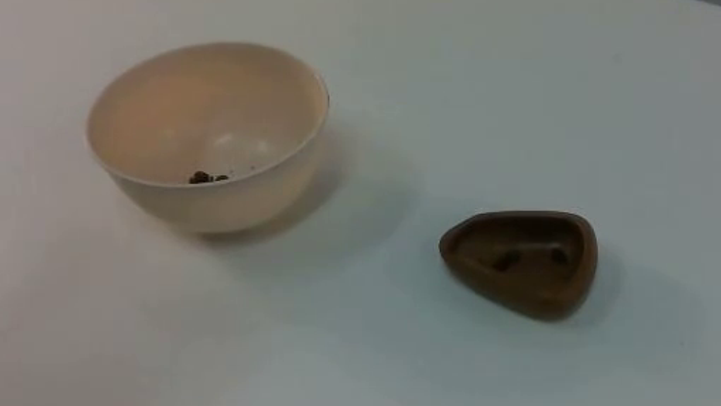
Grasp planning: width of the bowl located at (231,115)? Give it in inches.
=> 5.5 in.
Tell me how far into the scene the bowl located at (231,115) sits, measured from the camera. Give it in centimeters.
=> 59.9 cm.
